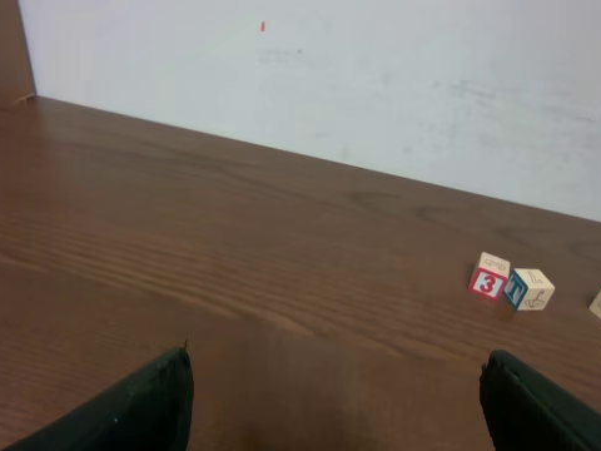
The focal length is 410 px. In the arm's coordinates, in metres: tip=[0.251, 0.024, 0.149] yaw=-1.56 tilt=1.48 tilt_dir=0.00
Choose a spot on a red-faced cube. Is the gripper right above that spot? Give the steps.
Red-faced cube: at (492, 269)
Spot straight below the gripper: below the image
Error right in the image: about 0.175 m
Error up in the image: about 0.249 m
Image right, in the arm's axes = (cos(yaw), sin(yaw)) = (cos(-1.56), sin(-1.56)) = (0.011, -1.000)
Image up, in the arm's axes = (-sin(yaw), cos(yaw)) = (1.000, 0.011)
Move = error right * image right + error up * image up = 0.175 * (0.011, -1.000) + 0.249 * (1.000, 0.011) = (0.251, -0.172) m
Target = tip + move = (0.251, 0.024) + (0.251, -0.172) = (0.502, -0.148) m
Distance to move = sqrt(0.251^2 + (-0.172)^2) = 0.304 m
Lined up (within 0.02 m)? 0.304 >= 0.02, so no
